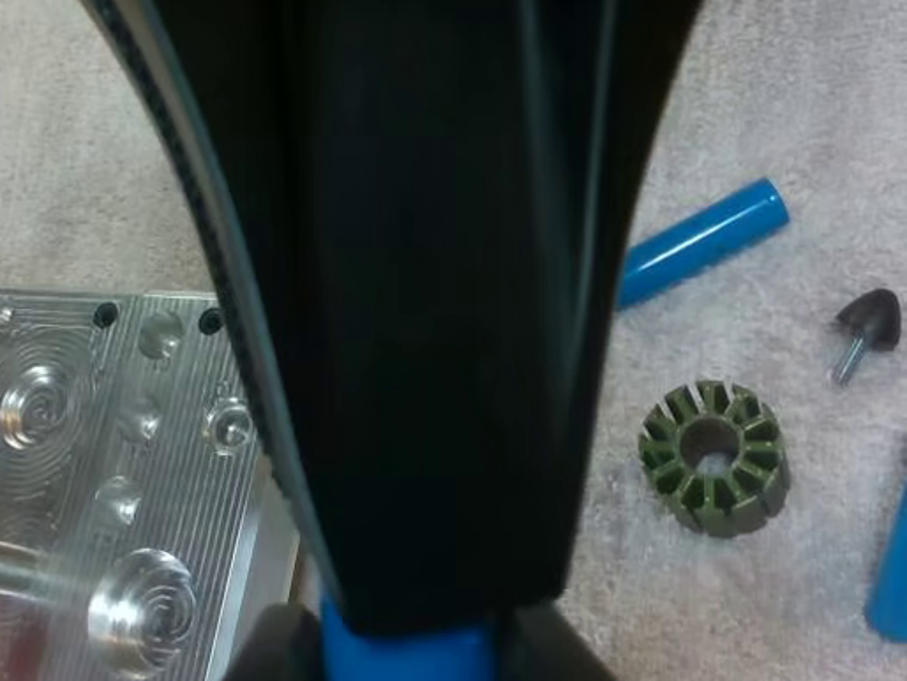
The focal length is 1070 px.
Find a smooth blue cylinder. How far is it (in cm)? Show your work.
Pixel: (740, 219)
Edge pixels: (683, 221), (706, 265)
Size in pixels = √((706 - 683)² + (265 - 221)²) = 50 px
Physical size ≈ 1.7 cm
Depth = focal length × physical size / size in pixels = 1070 × 1.7 / 50 = 36.4 cm
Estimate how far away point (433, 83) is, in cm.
6.2
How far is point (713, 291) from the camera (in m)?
0.373
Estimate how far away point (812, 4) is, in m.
0.394
